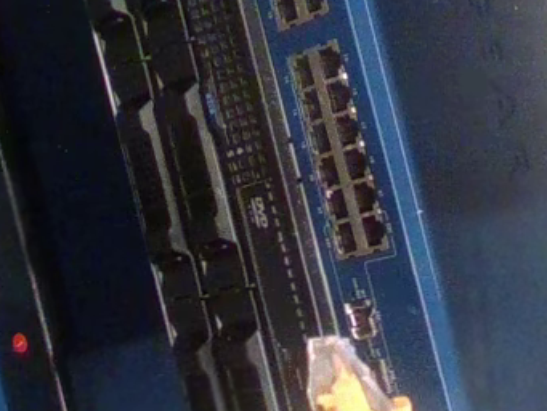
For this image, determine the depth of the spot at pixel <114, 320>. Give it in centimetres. Roughly 55.7 centimetres from the viewpoint.
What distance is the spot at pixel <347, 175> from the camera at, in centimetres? I'd estimate 40.0 centimetres.
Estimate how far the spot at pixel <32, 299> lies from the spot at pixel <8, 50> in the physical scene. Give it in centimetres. About 12.7 centimetres, straight-line.
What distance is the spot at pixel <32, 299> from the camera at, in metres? 0.516 metres.
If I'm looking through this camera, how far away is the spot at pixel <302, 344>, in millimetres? Roughly 409 millimetres from the viewpoint.
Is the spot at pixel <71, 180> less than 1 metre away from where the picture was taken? yes
